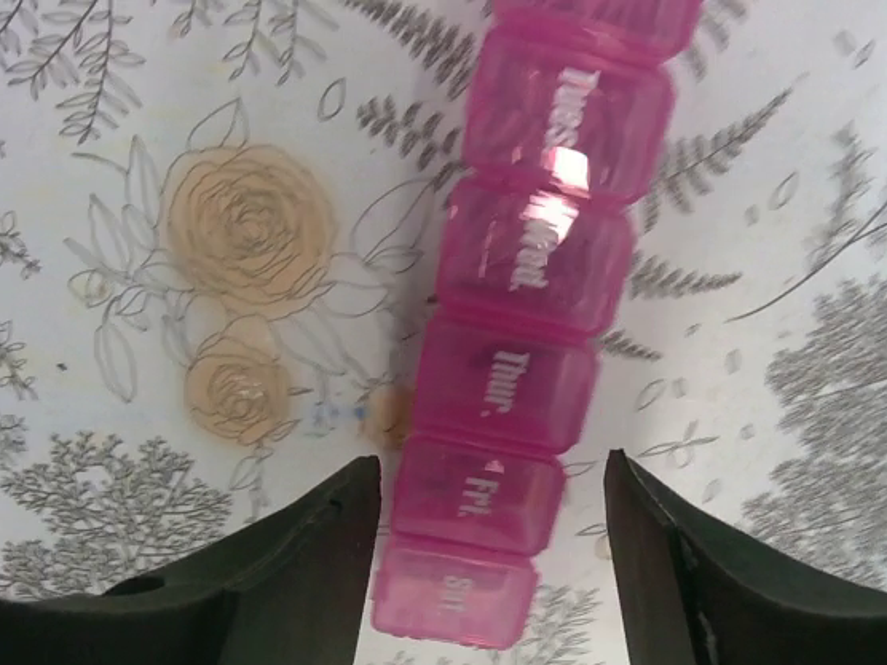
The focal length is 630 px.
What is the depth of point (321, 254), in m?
0.15
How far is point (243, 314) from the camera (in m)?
0.15
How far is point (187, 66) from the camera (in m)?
0.14
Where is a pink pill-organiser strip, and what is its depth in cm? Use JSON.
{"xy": [570, 91], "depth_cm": 12.1}
